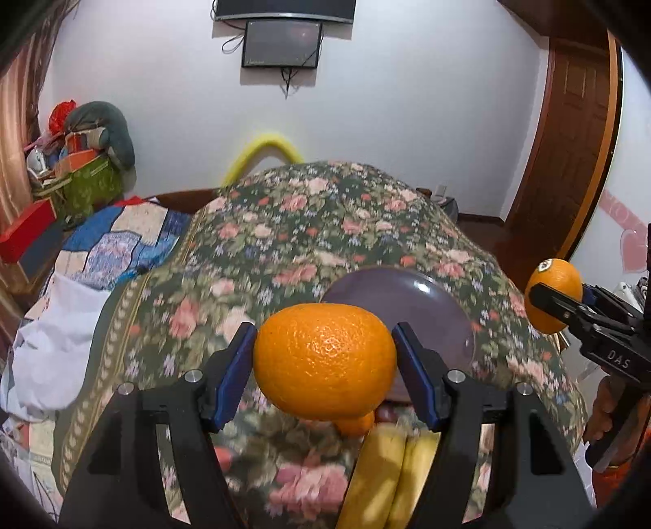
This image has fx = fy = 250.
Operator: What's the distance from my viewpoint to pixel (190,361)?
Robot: 213 mm
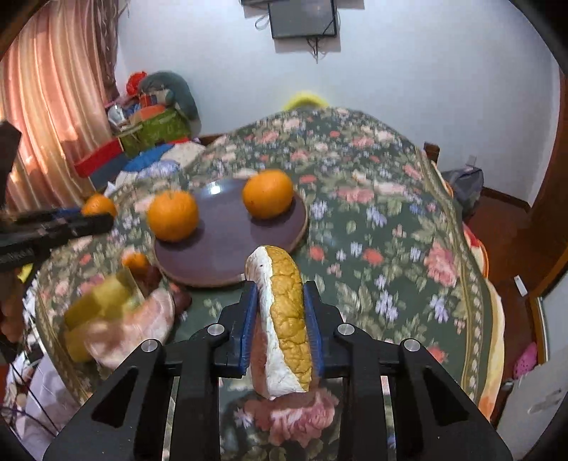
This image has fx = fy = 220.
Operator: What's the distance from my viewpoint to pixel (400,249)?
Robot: 224 mm
